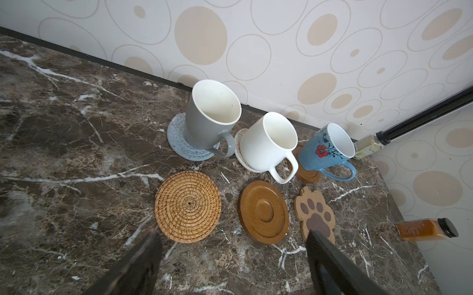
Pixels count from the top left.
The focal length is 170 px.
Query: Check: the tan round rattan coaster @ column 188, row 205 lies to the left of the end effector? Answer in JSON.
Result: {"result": true}
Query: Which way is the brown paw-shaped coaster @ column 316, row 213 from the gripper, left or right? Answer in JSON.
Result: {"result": "right"}
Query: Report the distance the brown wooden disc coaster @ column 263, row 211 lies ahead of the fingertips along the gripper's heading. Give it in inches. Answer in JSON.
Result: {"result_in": 6.8}
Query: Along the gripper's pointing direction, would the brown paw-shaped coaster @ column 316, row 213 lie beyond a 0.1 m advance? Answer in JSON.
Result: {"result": true}
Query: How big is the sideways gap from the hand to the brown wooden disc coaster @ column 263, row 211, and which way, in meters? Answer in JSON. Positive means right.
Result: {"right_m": 0.060}
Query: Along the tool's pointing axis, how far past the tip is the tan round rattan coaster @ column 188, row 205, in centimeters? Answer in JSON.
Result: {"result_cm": 13.8}
